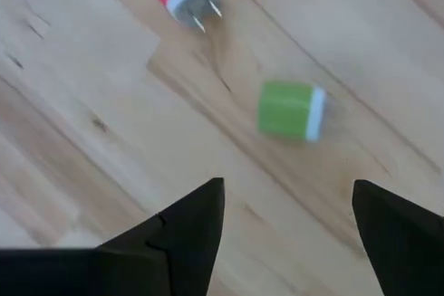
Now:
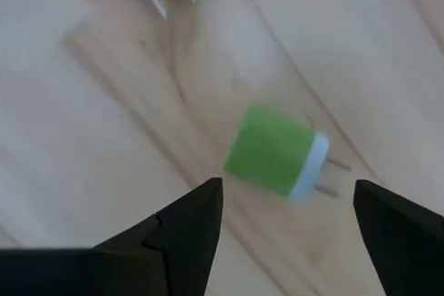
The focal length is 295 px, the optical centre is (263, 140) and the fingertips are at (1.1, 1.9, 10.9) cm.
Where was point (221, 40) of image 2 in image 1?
[245, 41]
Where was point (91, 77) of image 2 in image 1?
[165, 83]
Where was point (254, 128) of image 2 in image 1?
[269, 94]
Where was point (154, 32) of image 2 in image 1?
[201, 46]
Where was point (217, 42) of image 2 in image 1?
[242, 43]
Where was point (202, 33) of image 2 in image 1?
[231, 38]
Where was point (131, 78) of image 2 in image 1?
[190, 79]
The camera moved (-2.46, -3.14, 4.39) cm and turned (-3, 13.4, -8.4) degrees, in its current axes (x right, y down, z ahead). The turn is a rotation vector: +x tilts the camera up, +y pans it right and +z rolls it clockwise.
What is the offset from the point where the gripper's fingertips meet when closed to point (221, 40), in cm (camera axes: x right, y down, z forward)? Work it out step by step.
Same point in image 1: (245, 41)
Lens distortion: small
Corrected for the turn = (245, 41) rotated by (3, -13.4, 8.4) degrees = (190, 12)
Shift in x = 190 - 221 = -31 px
Pixels from centre = 190 - 263 = -73 px
Depth = (focal length · move right - pixels from centre · move ahead) / shift = (295 · (-2.46) - (-73) · 4.39) / (-31) = (-725.7 - (-320.47)) / (-31) = -405.23 / (-31) = 13.1 cm
Right of the camera = (x - centre x) · depth / focal length = (221 - 263) · 13.1 / 295 = -1.9 cm
Down from the camera = (y - centre y) · depth / focal length = (40 - 140) · 13.1 / 295 = -4.4 cm
Offset = (right, down, depth) - fingertips = (-1.9, -4.4, 13.1) - (1.1, 1.9, 10.9) = (-3.0, -6.3, 2.2) cm
Between the fingers? no
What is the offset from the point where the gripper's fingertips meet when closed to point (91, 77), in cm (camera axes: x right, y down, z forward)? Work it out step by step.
Same point in image 1: (165, 83)
Lens distortion: small
Corrected for the turn = (165, 83) rotated by (3, -13.4, 8.4) degrees = (91, 38)
Shift in y = 38 - 77 = -39 px
Pixels from centre = 38 - 140 = -102 px
Depth = (focal length · move down - pixels from centre · move ahead) / shift = (295 · (-3.14) - (-102) · 4.39) / (-39) = (-926.3 - (-447.78)) / (-39) = -478.52 / (-39) = 12.3 cm
Right of the camera = (x - centre x) · depth / focal length = (91 - 263) · 12.3 / 295 = -7.2 cm
Down from the camera = (y - centre y) · depth / focal length = (77 - 140) · 12.3 / 295 = -2.6 cm
Offset = (right, down, depth) - fingertips = (-7.2, -2.6, 12.3) - (1.1, 1.9, 10.9) = (-8.3, -4.5, 1.4) cm
Between the fingers? no
